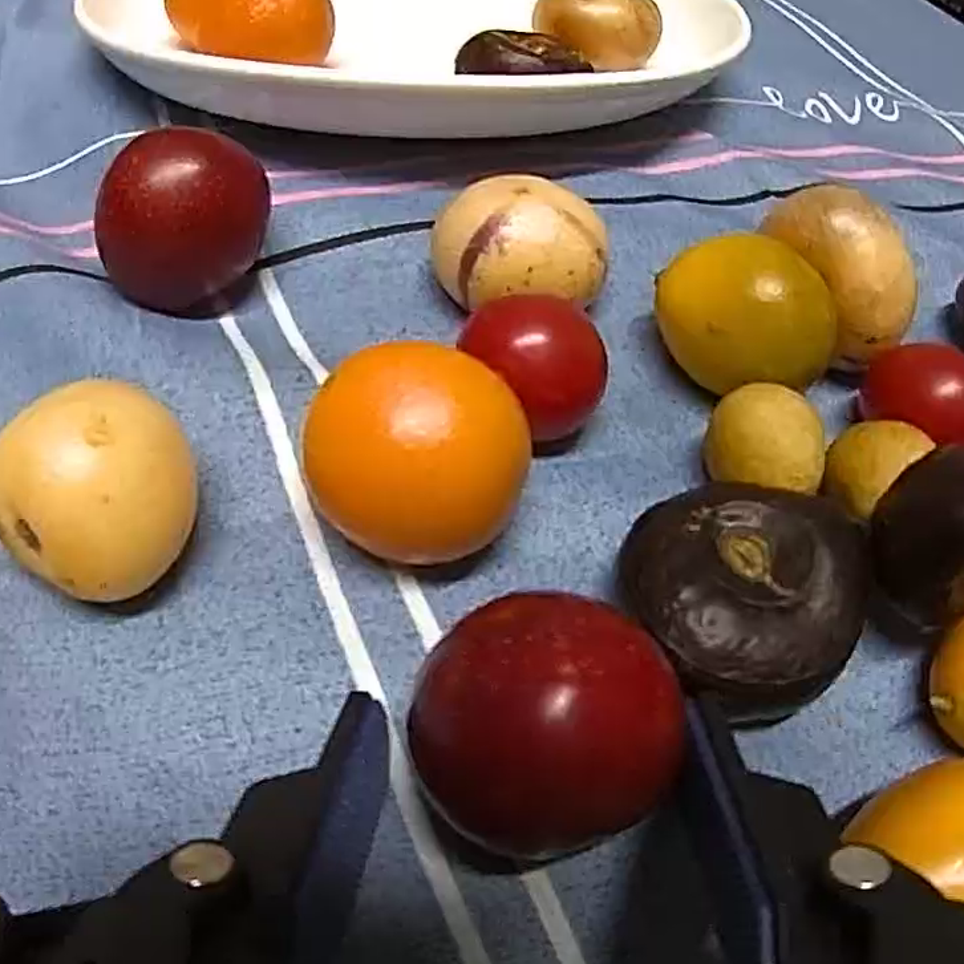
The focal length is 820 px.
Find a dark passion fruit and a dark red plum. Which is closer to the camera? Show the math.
Dark passion fruit: pixel (744, 598), depth ≈ 13.0 cm
Dark red plum: pixel (545, 720), depth ≈ 9.7 cm
Comparison: 9.7 < 13.0
Closer: dark red plum
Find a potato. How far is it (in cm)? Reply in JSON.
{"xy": [90, 487], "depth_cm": 11.4}
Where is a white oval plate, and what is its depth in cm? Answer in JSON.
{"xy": [416, 100], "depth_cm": 19.2}
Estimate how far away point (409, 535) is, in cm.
13.1
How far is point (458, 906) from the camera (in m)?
0.111
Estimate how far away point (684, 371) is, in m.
0.190
